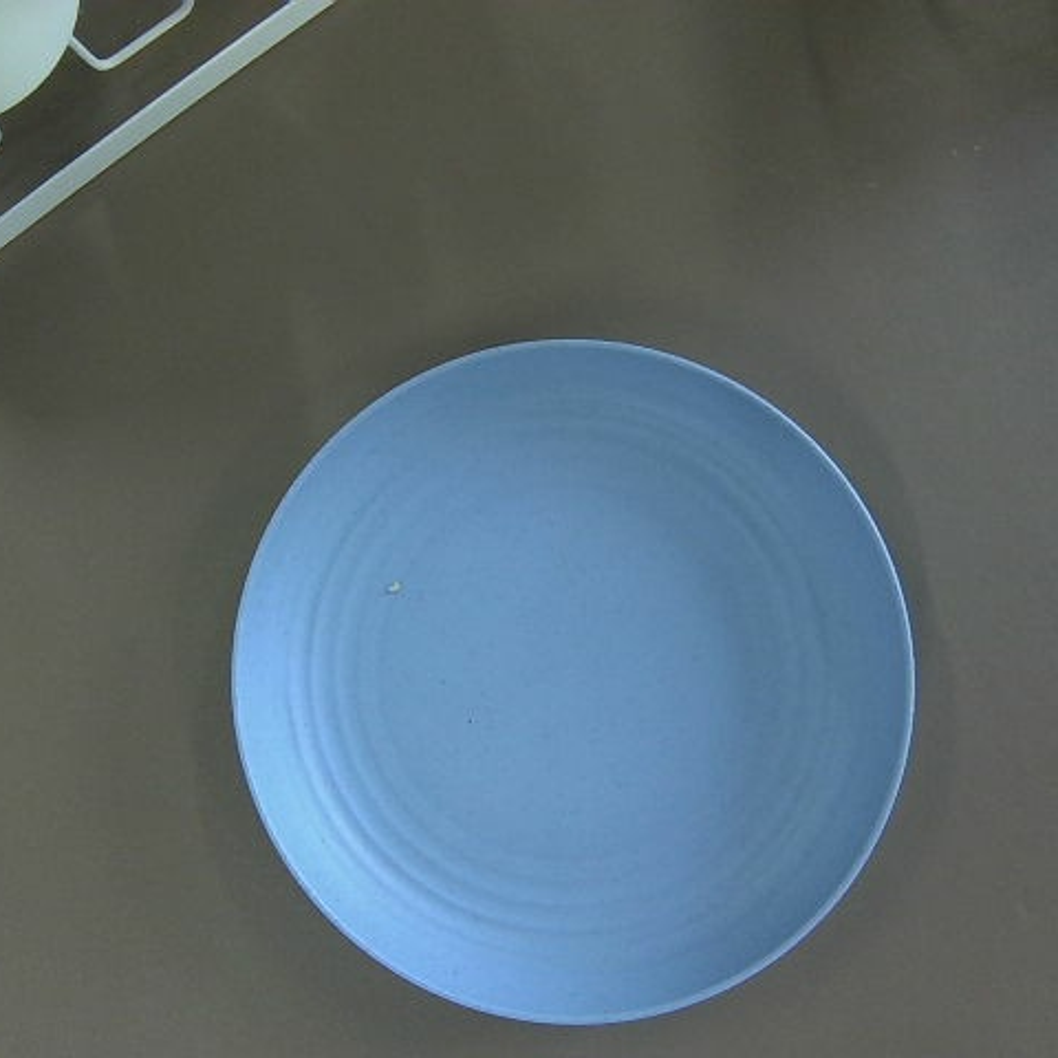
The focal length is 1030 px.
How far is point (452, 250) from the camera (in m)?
0.38
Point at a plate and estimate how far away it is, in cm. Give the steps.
Location: (574, 644)
Edge pixels: (234, 681), (911, 681)
Apparent span = 911 - 234 = 677 px
Real span ≈ 22.8 cm
Distance from the camera = focal length × real span / apparent span = 1030 × 22.8 / 677 = 34.7 cm
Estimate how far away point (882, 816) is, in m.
0.34
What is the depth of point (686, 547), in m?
0.36
